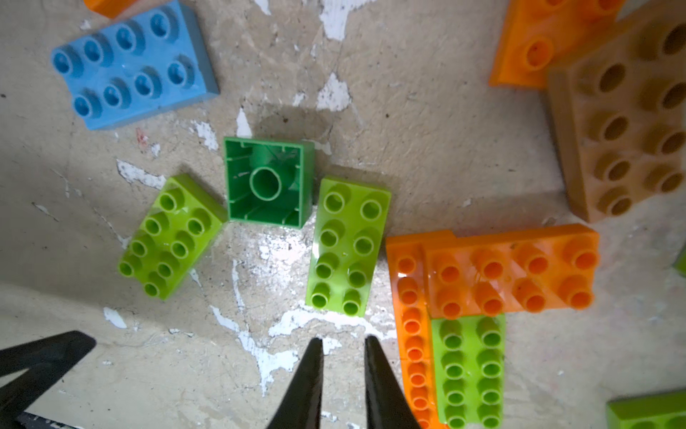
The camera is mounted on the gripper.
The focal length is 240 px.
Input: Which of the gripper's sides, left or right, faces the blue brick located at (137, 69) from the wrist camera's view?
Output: left
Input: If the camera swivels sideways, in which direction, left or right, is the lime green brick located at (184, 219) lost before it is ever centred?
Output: right
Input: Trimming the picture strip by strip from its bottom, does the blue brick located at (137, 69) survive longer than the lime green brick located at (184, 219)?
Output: yes
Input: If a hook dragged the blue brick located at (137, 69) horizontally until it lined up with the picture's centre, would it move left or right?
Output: right
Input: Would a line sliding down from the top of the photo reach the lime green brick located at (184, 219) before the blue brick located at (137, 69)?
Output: no
